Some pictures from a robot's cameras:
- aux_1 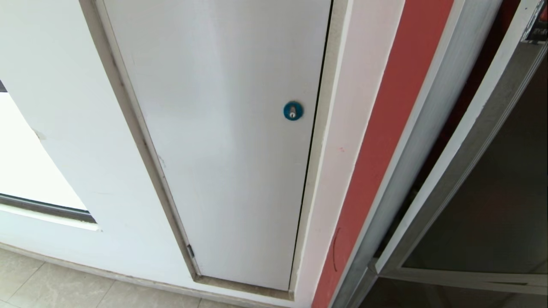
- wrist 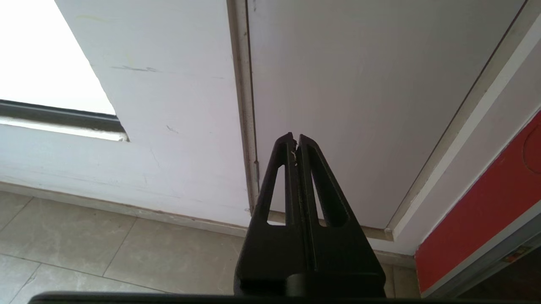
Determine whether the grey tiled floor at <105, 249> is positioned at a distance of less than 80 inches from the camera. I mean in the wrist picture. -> yes
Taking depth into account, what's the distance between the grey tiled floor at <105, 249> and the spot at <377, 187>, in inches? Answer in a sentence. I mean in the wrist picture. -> The real-world distance between the grey tiled floor at <105, 249> and the spot at <377, 187> is approximately 45.0 inches.
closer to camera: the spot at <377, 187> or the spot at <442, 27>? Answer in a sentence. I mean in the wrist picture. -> Comparing how far the spot at <377, 187> and the spot at <442, 27> are from the camera, the nearer is the spot at <442, 27>.
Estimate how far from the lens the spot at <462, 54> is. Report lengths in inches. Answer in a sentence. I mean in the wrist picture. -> The z-distance from the camera to the spot at <462, 54> is 22.0 inches.
